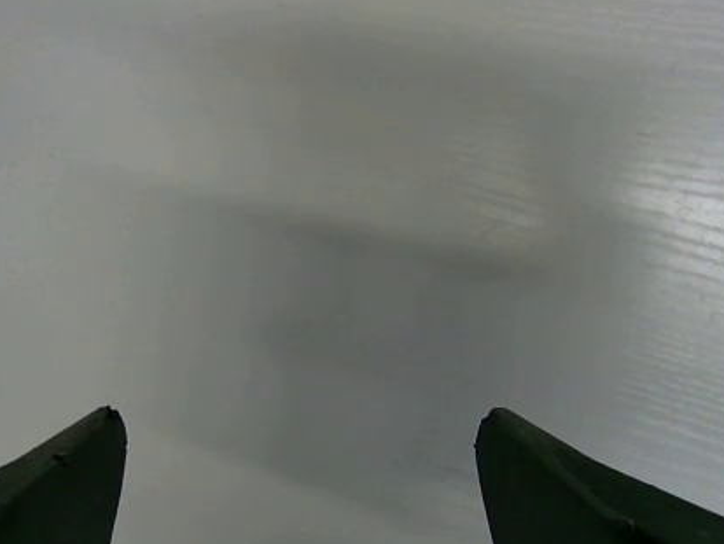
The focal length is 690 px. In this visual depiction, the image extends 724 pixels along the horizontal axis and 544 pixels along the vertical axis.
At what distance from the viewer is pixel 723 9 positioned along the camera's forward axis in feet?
0.63

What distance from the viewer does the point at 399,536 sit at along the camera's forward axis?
0.765 ft

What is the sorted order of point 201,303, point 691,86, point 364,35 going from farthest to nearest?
point 201,303, point 364,35, point 691,86

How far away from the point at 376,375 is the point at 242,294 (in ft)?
0.18

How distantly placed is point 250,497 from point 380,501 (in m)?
0.05

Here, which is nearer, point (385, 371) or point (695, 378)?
point (695, 378)

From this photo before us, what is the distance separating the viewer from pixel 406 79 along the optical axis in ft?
0.70

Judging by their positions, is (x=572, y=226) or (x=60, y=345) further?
(x=60, y=345)

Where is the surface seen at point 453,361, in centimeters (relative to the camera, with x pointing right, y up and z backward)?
(2.9, -2.9, -22.1)

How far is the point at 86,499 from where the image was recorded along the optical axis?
0.12m

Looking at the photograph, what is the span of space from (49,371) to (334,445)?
12.1 cm

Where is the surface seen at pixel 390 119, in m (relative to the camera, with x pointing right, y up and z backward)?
(0.009, 0.047, -0.217)

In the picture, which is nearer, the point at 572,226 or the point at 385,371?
the point at 572,226

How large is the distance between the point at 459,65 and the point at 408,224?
0.05 meters

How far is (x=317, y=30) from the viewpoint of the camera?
220 millimetres

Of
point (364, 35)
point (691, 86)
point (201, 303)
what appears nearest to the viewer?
point (691, 86)

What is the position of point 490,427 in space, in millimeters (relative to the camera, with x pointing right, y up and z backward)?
(26, -32, -140)

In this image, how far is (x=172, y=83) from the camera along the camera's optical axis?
0.23m

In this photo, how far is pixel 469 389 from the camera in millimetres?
220

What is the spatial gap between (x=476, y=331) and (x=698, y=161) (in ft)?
0.25

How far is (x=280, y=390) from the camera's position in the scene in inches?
9.38

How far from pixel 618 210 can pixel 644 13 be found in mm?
53

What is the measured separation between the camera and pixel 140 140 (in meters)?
0.24
